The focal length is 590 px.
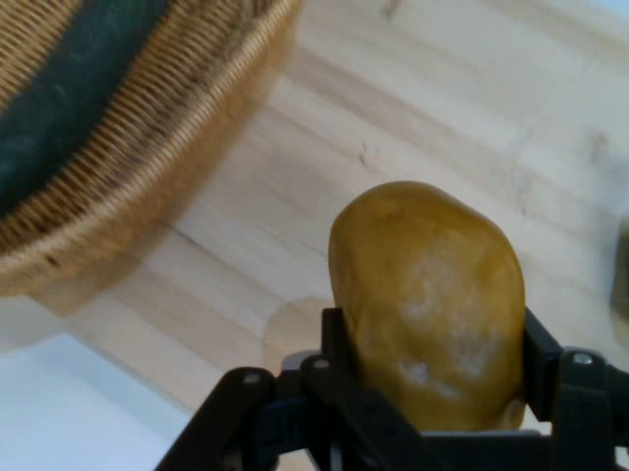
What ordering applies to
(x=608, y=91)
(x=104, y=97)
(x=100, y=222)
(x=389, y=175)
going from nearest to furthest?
(x=100, y=222) < (x=104, y=97) < (x=389, y=175) < (x=608, y=91)

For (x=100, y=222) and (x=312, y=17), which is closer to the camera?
(x=100, y=222)

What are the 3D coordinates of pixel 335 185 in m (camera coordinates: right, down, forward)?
(0.012, -0.028, 0.336)

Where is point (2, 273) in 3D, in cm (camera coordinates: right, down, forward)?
(-12.4, 1.5, 23.9)

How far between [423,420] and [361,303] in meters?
0.033

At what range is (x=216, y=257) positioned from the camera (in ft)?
1.038

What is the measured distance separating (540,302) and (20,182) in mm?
255

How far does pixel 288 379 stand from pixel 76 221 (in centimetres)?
14.9

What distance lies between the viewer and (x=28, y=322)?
0.308 metres

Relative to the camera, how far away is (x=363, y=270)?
162 mm

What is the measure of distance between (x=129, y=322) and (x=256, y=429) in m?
0.196

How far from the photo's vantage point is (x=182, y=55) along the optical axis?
35.5cm

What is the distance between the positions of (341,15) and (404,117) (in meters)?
0.085

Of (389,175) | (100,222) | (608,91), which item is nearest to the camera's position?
(100,222)

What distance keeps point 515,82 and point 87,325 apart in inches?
11.16

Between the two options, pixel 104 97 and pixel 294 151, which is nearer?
pixel 104 97

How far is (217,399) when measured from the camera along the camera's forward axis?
0.121m

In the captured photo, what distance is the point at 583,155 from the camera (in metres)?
0.349

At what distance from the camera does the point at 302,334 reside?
30.2cm

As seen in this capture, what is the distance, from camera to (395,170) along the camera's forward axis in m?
0.341

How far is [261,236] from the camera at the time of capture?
1.056 feet

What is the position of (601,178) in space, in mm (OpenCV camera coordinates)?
(164, -33, 344)

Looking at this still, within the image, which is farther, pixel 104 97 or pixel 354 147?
pixel 354 147
